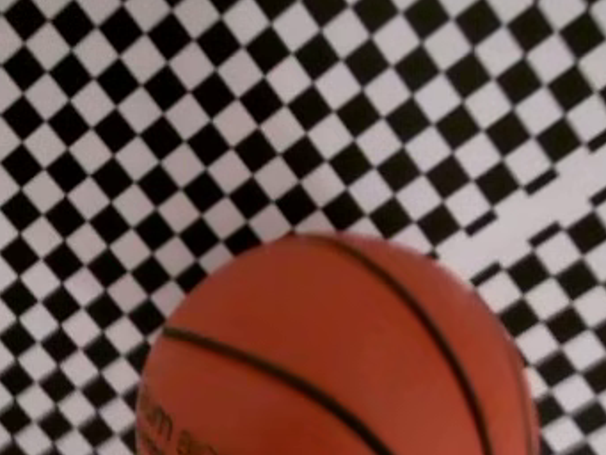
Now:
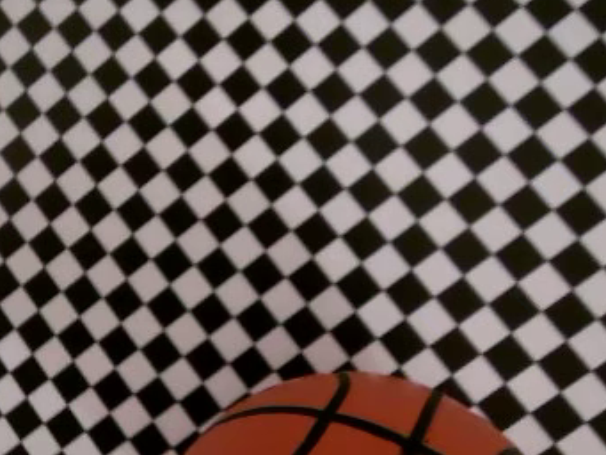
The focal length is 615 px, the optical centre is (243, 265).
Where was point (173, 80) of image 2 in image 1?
out of view
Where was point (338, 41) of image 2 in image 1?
out of view
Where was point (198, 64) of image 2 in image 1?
out of view
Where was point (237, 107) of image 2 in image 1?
out of view
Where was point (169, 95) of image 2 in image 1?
out of view
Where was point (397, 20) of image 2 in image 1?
out of view
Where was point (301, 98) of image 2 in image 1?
out of view
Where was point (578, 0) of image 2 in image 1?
out of view
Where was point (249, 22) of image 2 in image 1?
out of view
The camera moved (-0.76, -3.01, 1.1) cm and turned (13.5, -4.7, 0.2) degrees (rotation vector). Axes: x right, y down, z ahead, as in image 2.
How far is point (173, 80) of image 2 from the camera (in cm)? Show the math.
Same point in image 1: out of view, so can't triangulate
Estimated depth ≈ 14.7 cm
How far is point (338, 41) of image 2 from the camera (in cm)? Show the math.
Same point in image 1: out of view, so can't triangulate
Estimated depth ≈ 14.1 cm
